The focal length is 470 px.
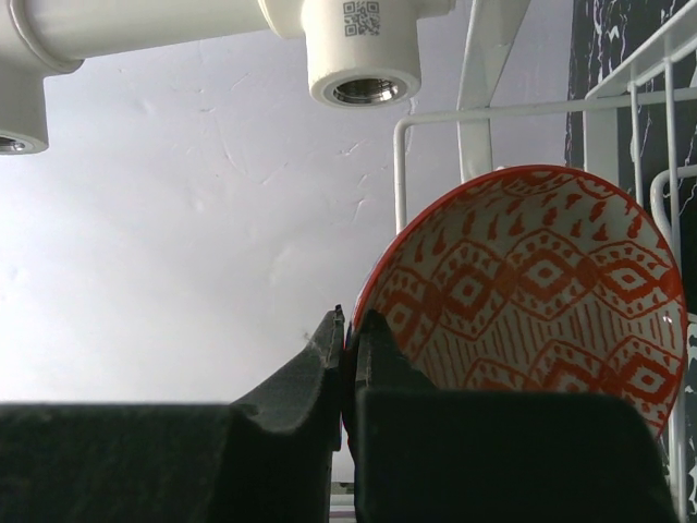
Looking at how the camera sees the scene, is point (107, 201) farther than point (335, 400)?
Yes

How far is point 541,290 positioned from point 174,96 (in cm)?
44.0

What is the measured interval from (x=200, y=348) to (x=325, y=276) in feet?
0.698

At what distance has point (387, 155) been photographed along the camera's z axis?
1.603 feet

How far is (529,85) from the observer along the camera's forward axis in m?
0.437

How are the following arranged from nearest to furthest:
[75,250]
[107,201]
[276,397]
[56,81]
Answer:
[276,397]
[56,81]
[107,201]
[75,250]

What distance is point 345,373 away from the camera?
11.7 cm

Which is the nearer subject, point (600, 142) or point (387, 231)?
point (600, 142)

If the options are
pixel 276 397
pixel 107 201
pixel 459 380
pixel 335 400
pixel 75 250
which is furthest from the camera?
pixel 75 250

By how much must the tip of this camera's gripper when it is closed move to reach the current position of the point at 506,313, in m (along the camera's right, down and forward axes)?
(0.056, 0.000, 0.021)

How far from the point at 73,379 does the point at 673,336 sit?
772 millimetres

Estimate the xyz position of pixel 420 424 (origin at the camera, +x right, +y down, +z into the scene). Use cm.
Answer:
(0.5, 1.1, 3.3)

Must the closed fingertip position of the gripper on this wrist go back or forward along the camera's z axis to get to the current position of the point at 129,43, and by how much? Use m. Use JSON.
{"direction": "forward", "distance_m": 0.029}

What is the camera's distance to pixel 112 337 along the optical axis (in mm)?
660

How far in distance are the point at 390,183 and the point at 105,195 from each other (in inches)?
12.82

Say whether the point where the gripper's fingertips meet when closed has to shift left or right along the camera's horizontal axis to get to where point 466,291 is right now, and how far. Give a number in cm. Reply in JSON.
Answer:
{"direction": "right", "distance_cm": 4.0}

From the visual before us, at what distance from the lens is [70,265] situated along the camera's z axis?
2.002ft

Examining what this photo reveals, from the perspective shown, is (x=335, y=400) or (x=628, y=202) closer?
(x=335, y=400)

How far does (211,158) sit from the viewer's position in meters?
0.516

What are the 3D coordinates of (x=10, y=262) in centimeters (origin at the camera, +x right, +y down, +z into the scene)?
(-42.4, 0.1, 62.0)

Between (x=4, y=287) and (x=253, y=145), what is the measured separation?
1.327ft

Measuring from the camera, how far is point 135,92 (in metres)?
0.491

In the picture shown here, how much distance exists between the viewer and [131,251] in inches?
23.13

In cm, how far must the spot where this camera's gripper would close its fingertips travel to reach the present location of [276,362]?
51.8

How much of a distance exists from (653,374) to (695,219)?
0.101m

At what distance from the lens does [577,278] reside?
6.55 inches

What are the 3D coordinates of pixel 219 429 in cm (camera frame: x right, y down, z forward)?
(-1.0, 1.3, 3.8)
